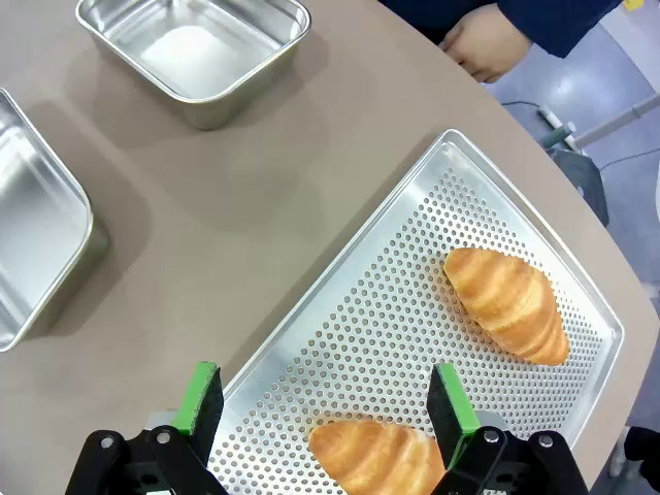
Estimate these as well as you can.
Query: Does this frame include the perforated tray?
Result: Yes
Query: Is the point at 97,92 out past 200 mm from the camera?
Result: Yes
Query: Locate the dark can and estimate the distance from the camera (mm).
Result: No dark can visible
